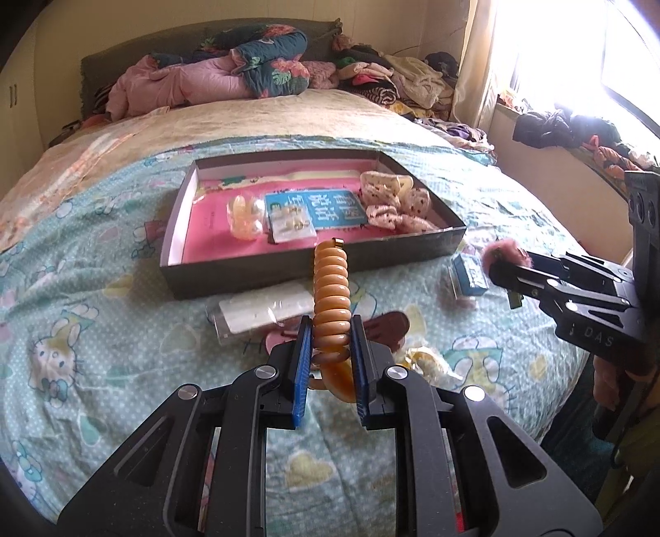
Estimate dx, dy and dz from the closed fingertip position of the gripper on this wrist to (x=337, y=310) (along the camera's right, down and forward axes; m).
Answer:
(0.004, -0.014, -0.019)

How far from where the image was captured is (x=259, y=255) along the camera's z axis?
0.604 ft

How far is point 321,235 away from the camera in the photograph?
10.45 inches

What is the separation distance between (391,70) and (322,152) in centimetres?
169.8

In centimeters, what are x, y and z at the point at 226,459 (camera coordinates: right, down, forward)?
(-2.2, 4.3, 3.9)

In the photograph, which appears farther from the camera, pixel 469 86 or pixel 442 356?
pixel 469 86

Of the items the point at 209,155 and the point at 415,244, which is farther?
the point at 209,155

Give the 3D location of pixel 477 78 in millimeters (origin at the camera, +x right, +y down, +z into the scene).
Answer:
(1093, -1358, 1262)

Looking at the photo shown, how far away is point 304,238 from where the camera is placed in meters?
0.239

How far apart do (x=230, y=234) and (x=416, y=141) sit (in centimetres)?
61.0

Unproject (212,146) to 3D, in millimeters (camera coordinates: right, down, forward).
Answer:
(-239, -237, 440)

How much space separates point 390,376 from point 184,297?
0.591 feet

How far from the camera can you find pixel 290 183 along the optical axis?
34.4 cm

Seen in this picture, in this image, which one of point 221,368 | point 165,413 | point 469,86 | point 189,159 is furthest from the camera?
point 469,86

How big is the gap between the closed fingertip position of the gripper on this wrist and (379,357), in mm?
49

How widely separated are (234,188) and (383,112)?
882 millimetres

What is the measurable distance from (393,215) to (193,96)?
117.0 cm

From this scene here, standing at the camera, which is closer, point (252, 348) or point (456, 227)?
point (252, 348)

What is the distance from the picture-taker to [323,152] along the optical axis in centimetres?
37.3

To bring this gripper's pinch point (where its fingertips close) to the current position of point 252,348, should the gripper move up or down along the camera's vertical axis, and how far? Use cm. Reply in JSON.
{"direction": "down", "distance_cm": 2.6}

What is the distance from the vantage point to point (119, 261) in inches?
7.99

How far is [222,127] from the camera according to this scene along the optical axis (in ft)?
1.807

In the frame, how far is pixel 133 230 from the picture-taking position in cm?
23.9

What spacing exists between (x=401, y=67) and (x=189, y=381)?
212.5 cm

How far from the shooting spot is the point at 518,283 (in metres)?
0.131

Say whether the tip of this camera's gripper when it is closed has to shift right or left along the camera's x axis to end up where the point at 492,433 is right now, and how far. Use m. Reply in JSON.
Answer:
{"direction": "right", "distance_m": 0.045}

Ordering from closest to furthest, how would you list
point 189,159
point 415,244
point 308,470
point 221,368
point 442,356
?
1. point 308,470
2. point 221,368
3. point 442,356
4. point 415,244
5. point 189,159
